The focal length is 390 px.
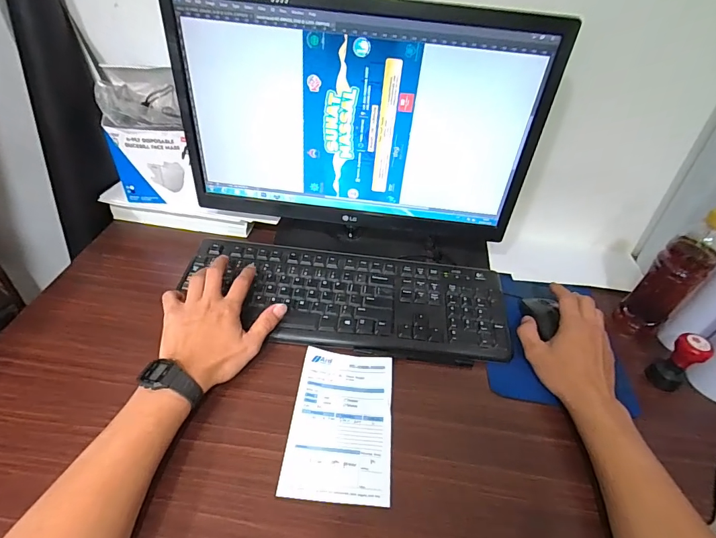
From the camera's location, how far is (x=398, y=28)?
41.5 cm

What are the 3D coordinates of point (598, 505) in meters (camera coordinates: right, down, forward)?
(0.231, 0.227, 0.376)

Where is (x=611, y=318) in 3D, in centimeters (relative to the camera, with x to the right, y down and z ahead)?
(36.8, 7.1, 56.9)

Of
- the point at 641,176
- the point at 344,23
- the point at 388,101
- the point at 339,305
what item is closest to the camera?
the point at 344,23

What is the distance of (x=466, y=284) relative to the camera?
1.825 feet

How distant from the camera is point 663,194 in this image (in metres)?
0.60

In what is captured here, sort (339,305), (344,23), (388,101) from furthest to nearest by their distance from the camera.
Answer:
(339,305) > (388,101) > (344,23)

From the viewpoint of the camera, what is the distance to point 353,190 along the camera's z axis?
533 millimetres

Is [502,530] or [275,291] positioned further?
[275,291]

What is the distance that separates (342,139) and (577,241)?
46.9 cm

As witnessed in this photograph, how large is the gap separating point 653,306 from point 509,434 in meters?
0.27

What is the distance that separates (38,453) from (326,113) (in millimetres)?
463

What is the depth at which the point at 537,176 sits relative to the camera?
60.5 centimetres

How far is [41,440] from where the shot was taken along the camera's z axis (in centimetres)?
39.0

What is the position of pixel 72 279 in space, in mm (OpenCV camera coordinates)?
(-392, 15, 544)

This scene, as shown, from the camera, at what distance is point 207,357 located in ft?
1.38

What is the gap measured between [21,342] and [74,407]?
0.399 ft

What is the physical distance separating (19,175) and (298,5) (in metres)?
0.56

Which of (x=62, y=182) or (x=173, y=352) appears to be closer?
(x=173, y=352)

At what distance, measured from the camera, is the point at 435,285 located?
551mm

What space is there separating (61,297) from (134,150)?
0.22 meters

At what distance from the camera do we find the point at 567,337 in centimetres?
45.6

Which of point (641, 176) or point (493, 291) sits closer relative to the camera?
point (493, 291)
